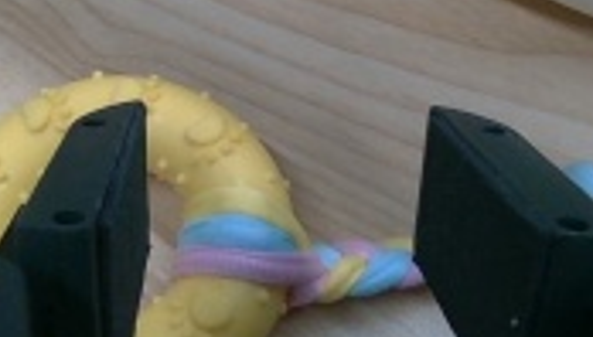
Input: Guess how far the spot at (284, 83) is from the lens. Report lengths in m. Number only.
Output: 0.17
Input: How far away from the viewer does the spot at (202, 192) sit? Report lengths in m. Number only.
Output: 0.13
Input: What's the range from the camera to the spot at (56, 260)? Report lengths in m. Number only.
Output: 0.07
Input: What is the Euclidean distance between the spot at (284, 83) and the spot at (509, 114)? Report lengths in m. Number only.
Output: 0.05
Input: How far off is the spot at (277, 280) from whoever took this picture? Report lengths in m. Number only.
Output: 0.13
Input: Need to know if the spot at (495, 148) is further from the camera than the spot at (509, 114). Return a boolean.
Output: False
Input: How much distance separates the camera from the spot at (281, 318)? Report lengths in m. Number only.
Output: 0.14
